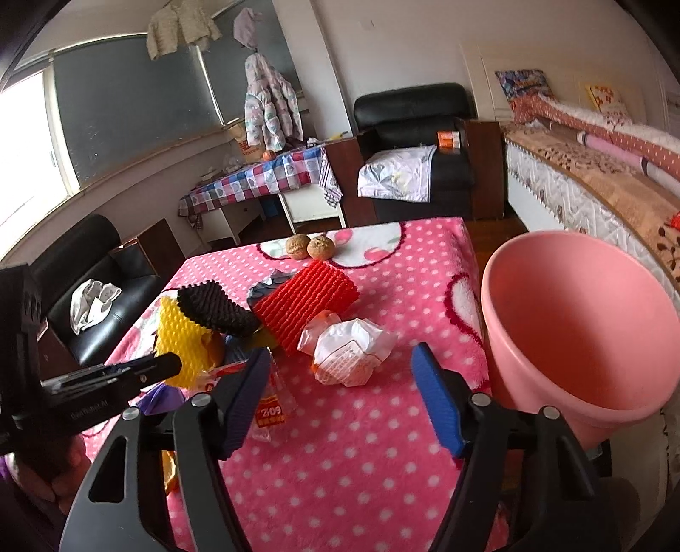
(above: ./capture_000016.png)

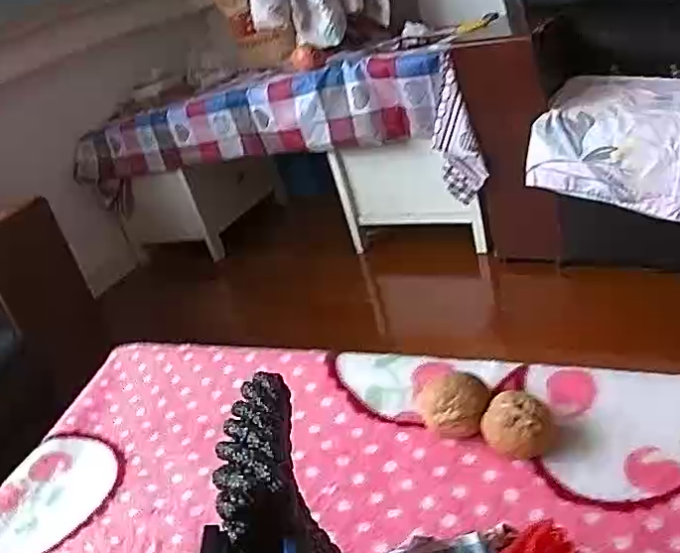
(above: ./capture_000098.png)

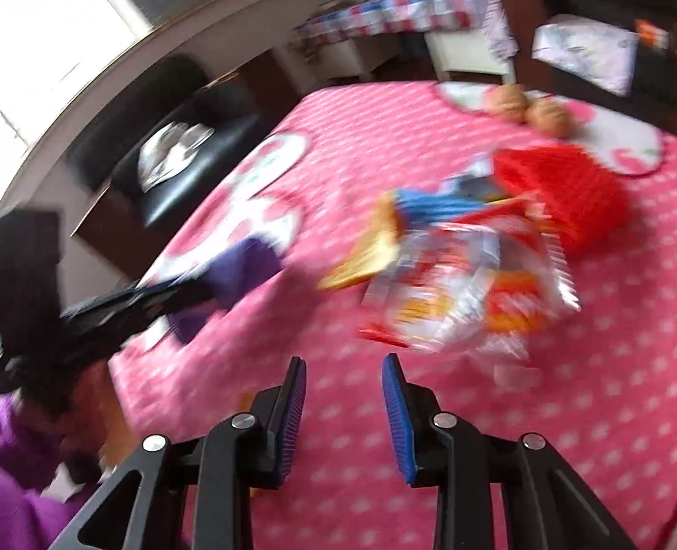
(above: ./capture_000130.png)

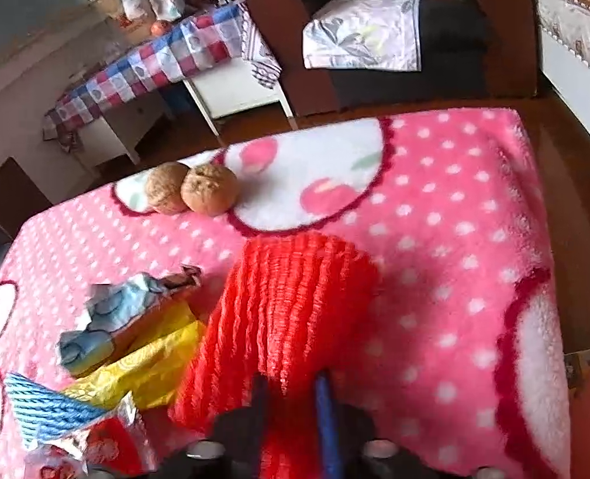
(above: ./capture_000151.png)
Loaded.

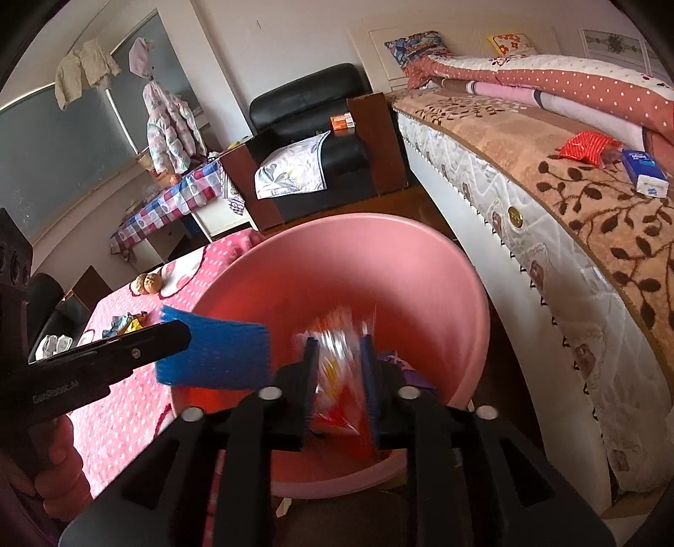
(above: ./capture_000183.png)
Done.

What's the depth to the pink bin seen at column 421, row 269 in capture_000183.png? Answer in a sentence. I'd estimate 0.7 feet.
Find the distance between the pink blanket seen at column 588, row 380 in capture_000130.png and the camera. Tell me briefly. Maybe 0.3 feet.
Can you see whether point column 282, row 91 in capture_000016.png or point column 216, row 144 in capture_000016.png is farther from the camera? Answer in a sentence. Point column 216, row 144 in capture_000016.png is deeper.
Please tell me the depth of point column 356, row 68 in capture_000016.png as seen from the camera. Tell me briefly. Maybe 4.8 feet.
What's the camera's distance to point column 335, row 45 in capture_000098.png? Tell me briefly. 5.3 feet from the camera.
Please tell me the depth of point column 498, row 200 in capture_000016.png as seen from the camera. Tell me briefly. Maybe 3.8 feet.
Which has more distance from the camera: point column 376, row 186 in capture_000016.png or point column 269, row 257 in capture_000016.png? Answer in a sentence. Point column 376, row 186 in capture_000016.png, it's more distant.
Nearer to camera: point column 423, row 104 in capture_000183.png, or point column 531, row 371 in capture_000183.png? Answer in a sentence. That would be point column 531, row 371 in capture_000183.png.
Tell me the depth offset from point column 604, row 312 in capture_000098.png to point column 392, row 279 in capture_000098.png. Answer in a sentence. Point column 392, row 279 in capture_000098.png is farther by 1.2 feet.
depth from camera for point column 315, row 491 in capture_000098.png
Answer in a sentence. Its depth is about 1.0 feet.
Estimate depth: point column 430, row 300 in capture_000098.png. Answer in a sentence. The camera is 4.7 feet from point column 430, row 300 in capture_000098.png.
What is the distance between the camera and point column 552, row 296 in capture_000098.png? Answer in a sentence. That's 4.3 feet.
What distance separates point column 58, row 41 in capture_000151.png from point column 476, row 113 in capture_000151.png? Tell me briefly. 7.5 feet
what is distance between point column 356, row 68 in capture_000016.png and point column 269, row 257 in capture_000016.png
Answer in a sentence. I get 6.1 feet.
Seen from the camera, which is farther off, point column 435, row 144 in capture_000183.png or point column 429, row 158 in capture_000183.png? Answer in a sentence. That would be point column 429, row 158 in capture_000183.png.
